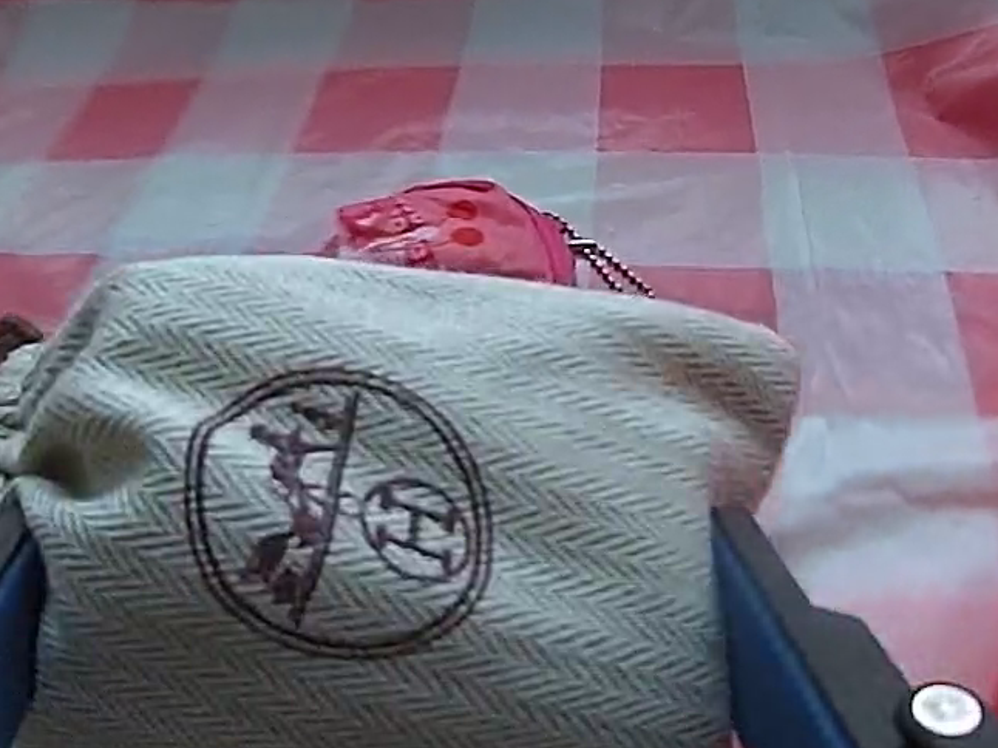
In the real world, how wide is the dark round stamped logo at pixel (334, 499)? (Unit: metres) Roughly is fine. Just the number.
0.03

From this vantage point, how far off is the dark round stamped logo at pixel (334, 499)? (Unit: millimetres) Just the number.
100

